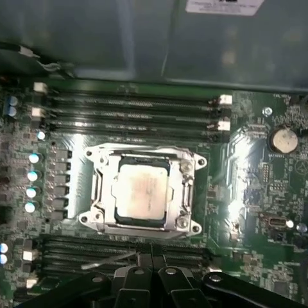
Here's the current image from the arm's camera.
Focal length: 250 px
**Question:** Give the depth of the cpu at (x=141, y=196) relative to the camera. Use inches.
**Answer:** 8.2 inches

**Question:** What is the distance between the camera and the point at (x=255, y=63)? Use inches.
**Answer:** 6.8 inches

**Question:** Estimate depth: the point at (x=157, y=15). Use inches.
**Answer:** 4.8 inches

